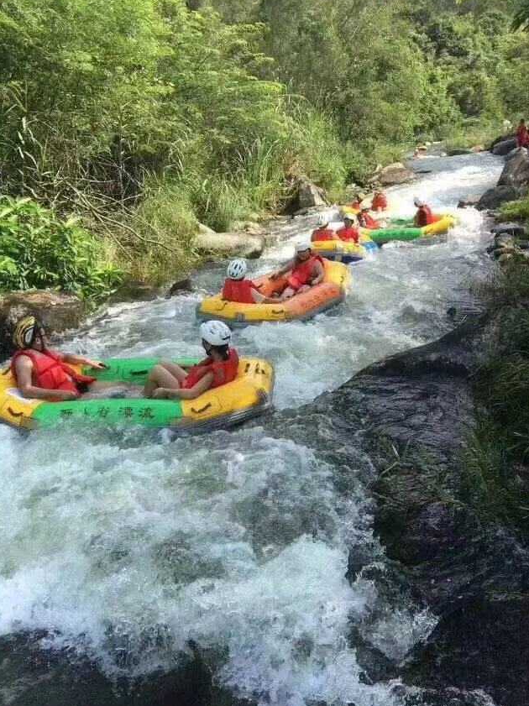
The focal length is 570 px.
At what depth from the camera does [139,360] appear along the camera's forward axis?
541 cm

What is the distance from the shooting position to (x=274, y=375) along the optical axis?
550 centimetres

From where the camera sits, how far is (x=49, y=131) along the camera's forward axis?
320 inches

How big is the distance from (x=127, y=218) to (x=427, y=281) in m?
4.82

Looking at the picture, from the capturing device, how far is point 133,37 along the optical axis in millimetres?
7807

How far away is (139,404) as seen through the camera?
4.69m

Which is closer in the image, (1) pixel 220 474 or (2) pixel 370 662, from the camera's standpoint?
(2) pixel 370 662

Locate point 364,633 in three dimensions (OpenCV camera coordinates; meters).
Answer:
(0.49, 1.37, 2.80)

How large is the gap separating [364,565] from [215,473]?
52.3 inches

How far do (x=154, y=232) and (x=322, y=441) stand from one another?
237 inches

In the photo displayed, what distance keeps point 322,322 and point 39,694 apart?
16.6 ft

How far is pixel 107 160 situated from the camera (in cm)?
952

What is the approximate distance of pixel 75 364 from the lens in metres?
5.38

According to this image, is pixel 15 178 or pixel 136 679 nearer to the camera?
pixel 136 679

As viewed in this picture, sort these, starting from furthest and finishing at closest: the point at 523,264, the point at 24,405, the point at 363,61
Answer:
the point at 363,61 → the point at 523,264 → the point at 24,405

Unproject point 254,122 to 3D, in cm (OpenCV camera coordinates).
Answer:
(-21, -466, 1158)

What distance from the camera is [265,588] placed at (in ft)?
10.1

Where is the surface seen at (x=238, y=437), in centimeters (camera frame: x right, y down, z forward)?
(-21, 68, 460)

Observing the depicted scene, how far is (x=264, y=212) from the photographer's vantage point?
507 inches

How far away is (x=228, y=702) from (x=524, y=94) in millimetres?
23572

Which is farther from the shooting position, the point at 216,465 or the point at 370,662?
the point at 216,465

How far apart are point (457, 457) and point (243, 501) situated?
140cm

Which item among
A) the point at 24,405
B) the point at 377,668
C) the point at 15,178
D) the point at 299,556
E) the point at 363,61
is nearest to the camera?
the point at 377,668
